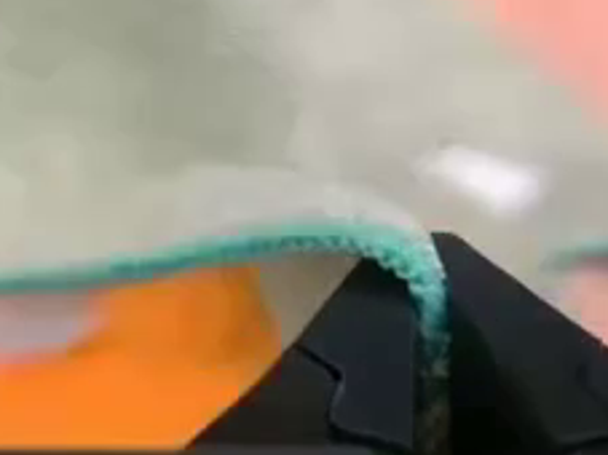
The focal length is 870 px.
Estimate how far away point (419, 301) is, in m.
0.087
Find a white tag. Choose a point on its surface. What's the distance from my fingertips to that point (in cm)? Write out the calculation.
Where the fingertips would meet: at (410, 268), depth ~ 10.9 cm
White tag: at (494, 180), depth ~ 42.7 cm
Ahead = object depth - fingertip depth = 42.7 - 10.9 = 31.8 cm
Right of the fingertips ~ 7.2 cm
Down from the fingertips ~ 1.1 cm
Total distance = sqrt(ahead**2 + right**2 + down**2) = sqrt(31.8**2 + 7.2**2 + 1.1**2) = 32.6 cm
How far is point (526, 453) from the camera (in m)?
0.064
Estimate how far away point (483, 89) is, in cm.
46.1
